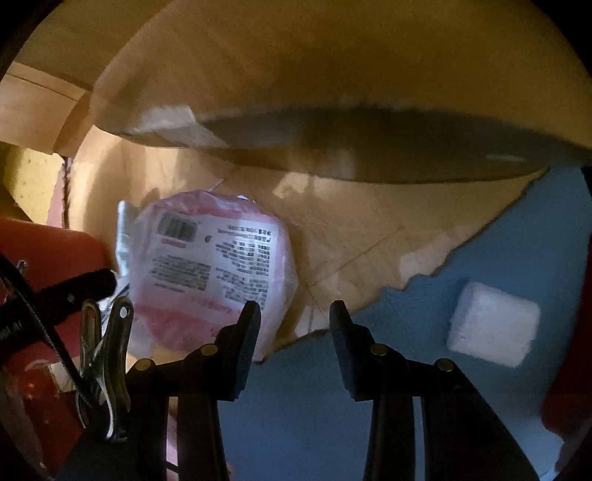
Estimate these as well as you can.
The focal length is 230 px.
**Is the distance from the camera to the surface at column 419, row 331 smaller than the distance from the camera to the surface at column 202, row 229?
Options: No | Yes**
Yes

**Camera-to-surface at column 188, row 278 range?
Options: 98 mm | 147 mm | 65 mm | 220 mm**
147 mm

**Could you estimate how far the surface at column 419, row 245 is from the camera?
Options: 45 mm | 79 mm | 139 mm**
139 mm

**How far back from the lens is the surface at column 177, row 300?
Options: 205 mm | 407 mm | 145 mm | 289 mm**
145 mm

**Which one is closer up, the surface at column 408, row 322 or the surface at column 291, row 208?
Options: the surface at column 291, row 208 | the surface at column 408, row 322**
the surface at column 408, row 322

